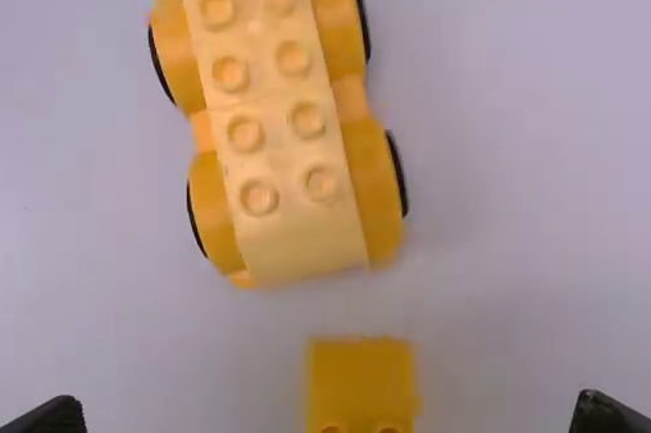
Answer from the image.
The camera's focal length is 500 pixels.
### Looking through the back of a transparency of this image, is the yellow car on the left or right of the yellow block at pixel (363, 395)?
1. left
2. right
2

### If a banner gradually covered the image from the bottom up, which of the yellow block at pixel (363, 395) or the black wheel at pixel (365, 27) would be hidden first?
1. the black wheel
2. the yellow block
2

### Suppose the image were accidentally flipped horizontally. Would the black wheel then show up to the left or right of the yellow car?
1. left
2. right
1

### Rotating the picture 90 degrees counterclockwise, which would sit farther left, the black wheel or the yellow block at pixel (363, 395)?
1. the yellow block
2. the black wheel
2

